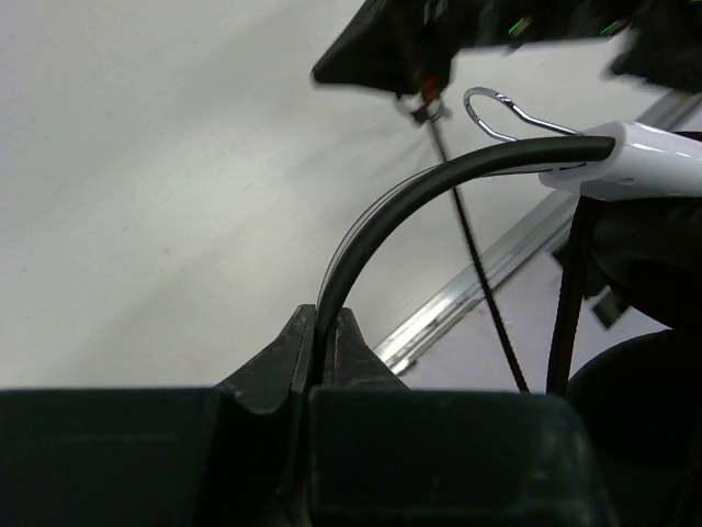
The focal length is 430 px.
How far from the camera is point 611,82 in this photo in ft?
1.78

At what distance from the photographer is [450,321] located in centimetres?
46.3

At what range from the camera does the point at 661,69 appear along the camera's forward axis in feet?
0.83

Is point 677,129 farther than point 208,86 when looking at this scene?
Yes

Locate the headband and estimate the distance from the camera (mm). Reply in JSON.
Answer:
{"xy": [440, 182], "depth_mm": 121}

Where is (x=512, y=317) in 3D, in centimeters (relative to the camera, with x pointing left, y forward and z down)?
(-18.9, 47.7, 5.6)

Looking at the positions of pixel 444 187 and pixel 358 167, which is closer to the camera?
pixel 444 187

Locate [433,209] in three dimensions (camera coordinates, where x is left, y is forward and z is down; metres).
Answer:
(-0.101, 0.476, -0.065)

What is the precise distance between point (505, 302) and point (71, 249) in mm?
445

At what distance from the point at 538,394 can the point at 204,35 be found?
1.691 ft

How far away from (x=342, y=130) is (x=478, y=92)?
17.3 centimetres

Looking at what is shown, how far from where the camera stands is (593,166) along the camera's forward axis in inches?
5.03

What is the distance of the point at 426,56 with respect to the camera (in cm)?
28.7

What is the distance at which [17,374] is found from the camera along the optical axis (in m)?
0.38

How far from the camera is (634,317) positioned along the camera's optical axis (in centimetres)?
50.9

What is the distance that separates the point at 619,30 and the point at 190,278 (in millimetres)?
387

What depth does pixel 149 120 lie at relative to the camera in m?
0.43

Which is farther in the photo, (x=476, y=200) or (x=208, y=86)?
(x=476, y=200)
